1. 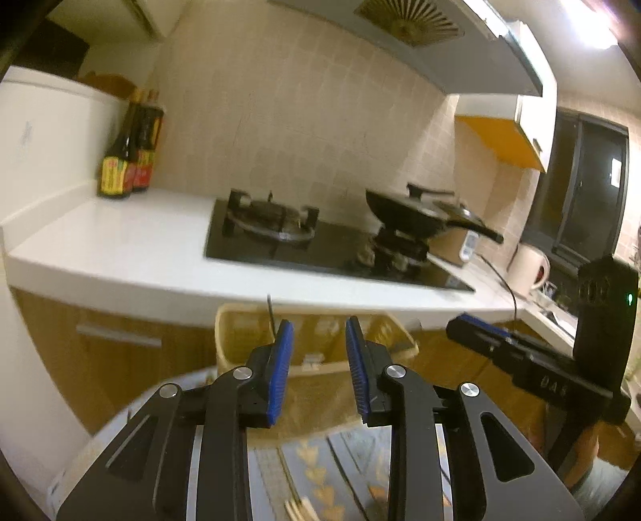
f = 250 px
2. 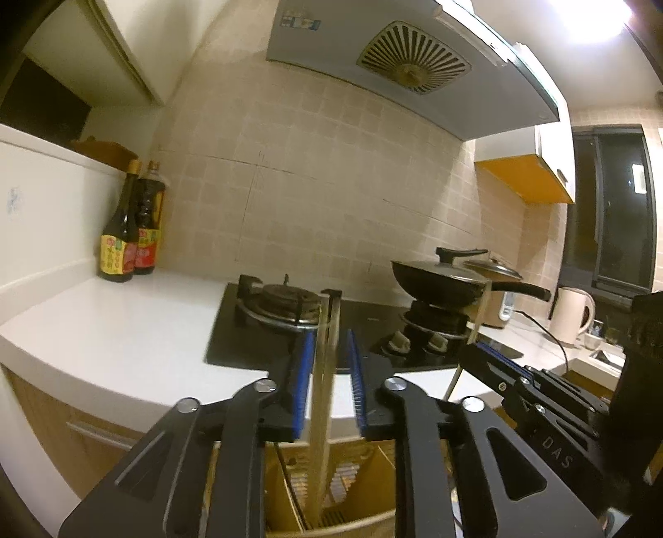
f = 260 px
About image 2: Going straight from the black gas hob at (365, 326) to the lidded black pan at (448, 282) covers 0.222 m.
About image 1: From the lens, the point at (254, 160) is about 0.743 m away.
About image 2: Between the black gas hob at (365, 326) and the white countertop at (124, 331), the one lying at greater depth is the black gas hob.
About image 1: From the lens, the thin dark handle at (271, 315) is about 0.215 m away.
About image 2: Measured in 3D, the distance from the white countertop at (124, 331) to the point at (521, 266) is 1.663 m.
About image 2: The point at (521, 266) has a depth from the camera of 1.177 m.
